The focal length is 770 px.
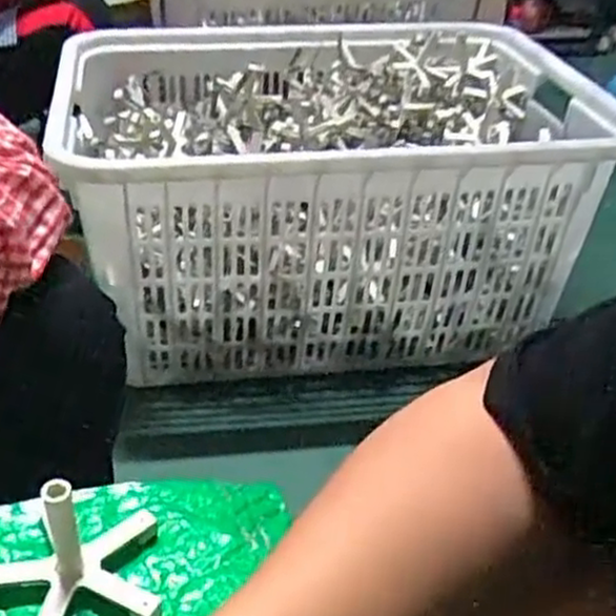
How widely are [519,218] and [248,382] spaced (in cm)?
44.8

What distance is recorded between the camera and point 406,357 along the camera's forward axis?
46.78 inches

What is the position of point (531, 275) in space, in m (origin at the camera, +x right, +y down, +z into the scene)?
(0.314, -0.043, 1.124)

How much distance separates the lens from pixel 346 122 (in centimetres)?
120.9

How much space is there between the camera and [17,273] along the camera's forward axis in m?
0.504

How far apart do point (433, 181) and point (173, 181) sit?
321mm

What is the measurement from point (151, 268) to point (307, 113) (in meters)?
0.368

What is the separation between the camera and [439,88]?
4.147 ft

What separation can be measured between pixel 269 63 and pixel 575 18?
3.613 ft

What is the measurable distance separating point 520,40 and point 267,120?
1.420 feet

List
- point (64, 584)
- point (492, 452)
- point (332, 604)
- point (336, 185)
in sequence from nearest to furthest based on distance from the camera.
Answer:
point (332, 604) → point (492, 452) → point (64, 584) → point (336, 185)

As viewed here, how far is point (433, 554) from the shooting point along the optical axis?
33.0 cm

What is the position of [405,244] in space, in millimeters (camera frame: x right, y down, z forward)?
(130, -84, 1069)

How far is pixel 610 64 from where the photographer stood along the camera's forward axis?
2.223 m

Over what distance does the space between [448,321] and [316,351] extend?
0.653 ft

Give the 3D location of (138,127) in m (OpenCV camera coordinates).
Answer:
(-0.257, -0.269, 1.167)

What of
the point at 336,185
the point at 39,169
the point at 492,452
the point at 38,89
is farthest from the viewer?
the point at 38,89

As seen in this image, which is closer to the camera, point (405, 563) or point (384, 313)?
point (405, 563)

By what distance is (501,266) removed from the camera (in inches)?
43.77

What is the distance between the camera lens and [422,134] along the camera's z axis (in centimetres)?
122.4

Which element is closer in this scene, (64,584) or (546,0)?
(64,584)

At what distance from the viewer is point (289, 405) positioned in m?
1.137

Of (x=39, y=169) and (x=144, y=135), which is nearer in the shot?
(x=39, y=169)
